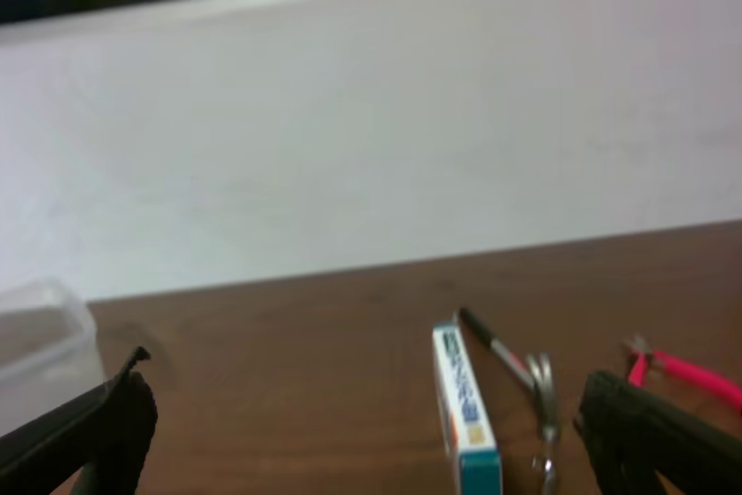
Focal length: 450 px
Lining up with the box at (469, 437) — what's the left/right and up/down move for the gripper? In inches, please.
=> right 2.3 inches / down 4.9 inches
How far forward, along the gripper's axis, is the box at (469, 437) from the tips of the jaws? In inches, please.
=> 4.2 inches
